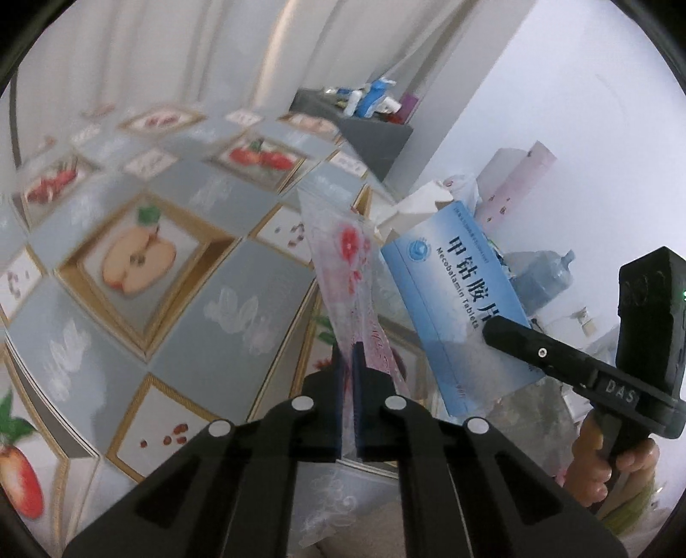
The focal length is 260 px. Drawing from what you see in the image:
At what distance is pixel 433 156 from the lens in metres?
1.181

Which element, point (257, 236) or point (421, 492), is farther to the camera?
point (257, 236)

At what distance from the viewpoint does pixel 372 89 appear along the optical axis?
78.5 centimetres

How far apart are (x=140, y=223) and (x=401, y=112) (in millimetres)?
1243

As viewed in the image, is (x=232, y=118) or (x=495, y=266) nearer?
(x=495, y=266)

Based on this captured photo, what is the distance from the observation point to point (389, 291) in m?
0.252

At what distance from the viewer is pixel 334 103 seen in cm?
86.2

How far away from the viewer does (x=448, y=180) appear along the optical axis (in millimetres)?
1362

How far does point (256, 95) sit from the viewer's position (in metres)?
0.814

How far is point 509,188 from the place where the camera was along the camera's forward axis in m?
1.200

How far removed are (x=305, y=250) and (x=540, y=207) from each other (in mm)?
1555

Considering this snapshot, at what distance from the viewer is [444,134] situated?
1.084 meters

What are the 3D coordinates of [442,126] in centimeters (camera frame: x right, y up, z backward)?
(50.0, 81.9, -107.7)

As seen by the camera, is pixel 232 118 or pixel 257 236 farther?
pixel 232 118

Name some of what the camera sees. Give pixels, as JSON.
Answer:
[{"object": "clear plastic wrapper", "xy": [350, 275]}]

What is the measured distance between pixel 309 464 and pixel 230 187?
266mm

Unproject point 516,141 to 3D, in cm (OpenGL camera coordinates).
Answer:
(109.1, 93.3, -119.8)

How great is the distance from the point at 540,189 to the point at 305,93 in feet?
4.385
